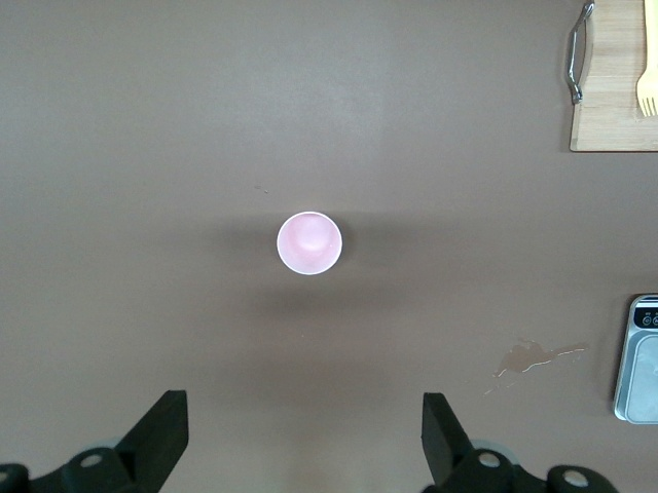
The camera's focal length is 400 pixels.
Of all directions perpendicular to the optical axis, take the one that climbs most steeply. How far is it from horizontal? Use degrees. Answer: 13
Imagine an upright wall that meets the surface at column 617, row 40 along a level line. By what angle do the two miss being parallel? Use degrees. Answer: 85
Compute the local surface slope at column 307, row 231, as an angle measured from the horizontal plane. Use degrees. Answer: 1
